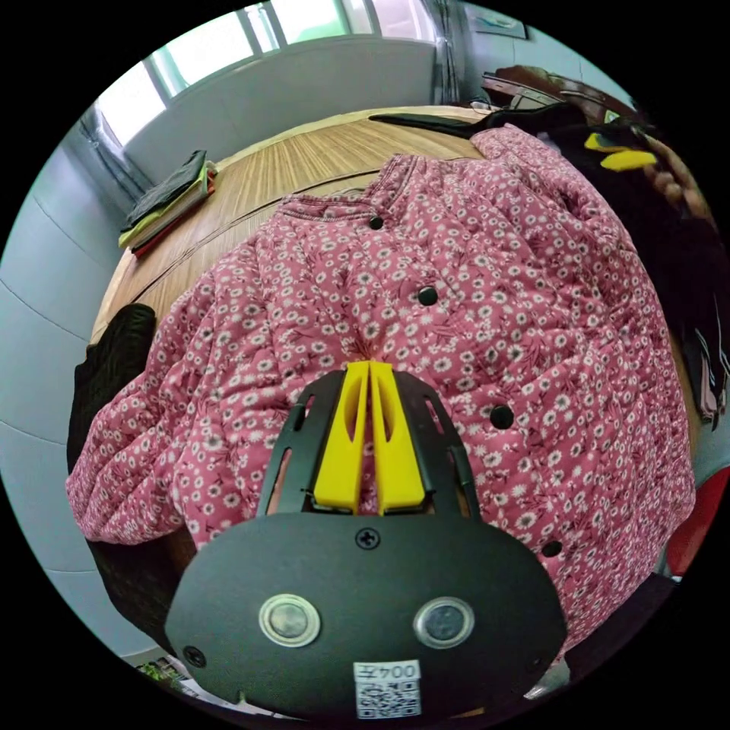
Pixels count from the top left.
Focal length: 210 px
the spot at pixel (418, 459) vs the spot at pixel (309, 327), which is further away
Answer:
the spot at pixel (309, 327)
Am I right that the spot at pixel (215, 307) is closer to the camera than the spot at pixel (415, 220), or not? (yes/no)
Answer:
yes
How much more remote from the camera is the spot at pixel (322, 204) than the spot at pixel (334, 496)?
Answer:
127 mm
